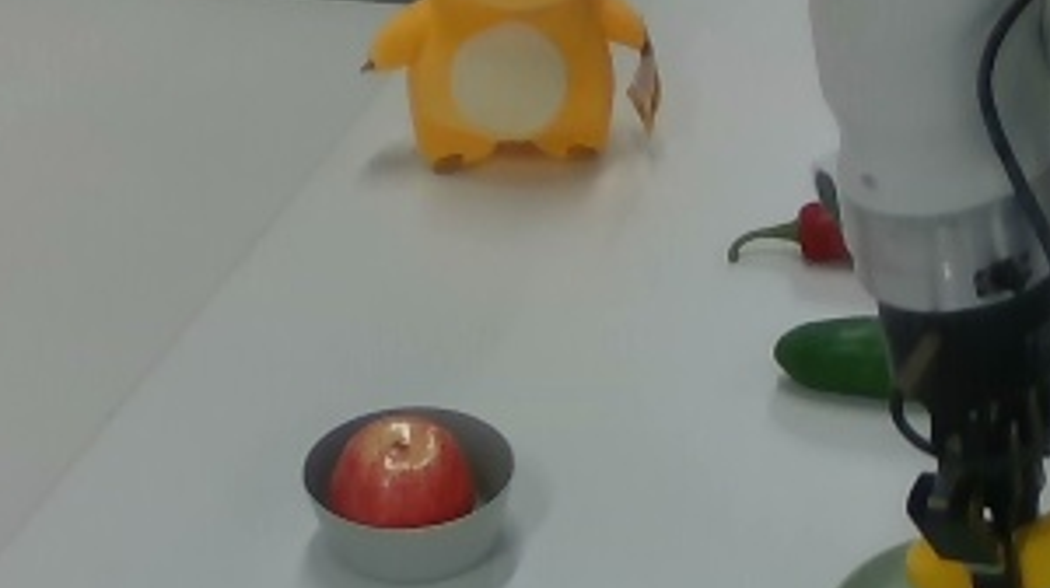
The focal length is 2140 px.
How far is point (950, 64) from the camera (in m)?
0.81
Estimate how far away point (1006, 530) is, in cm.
96.1
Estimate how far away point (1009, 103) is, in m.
0.83
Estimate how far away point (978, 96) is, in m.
0.82
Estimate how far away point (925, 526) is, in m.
0.94
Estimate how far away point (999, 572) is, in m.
0.98
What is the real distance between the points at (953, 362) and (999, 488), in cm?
8.5
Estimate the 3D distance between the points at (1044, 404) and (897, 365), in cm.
10.7
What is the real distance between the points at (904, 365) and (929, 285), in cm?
5.7
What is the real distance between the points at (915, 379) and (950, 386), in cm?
1.7
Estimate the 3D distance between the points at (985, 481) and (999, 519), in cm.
2.1
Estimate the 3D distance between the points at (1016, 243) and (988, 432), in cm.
10.4
